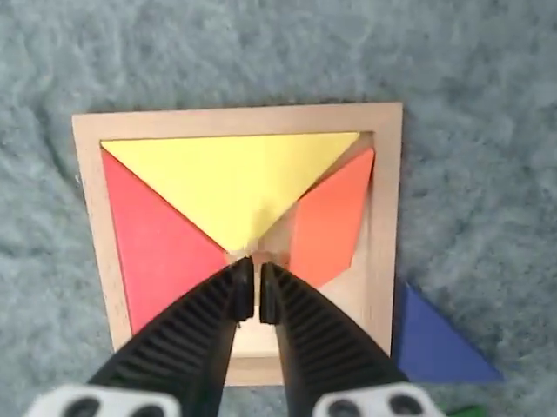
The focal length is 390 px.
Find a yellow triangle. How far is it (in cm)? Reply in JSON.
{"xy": [231, 179], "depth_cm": 15.1}
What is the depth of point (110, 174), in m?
0.152
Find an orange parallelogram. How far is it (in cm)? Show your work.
Location: (327, 221)
Opposite edges: (294, 208), (361, 221)
Size in the image = sqrt((361 - 294)^2 + (221 - 208)^2) = 68 px
Actual size ≈ 2.7 cm
Distance = focal length * actual size / size in the image = 390 * 2.7 / 68 = 15.5 cm
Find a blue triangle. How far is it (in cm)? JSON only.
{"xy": [431, 342], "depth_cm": 17.0}
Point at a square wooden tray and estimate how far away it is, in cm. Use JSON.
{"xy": [388, 218], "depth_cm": 15.7}
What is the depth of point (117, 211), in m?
0.157
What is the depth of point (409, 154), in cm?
15.5
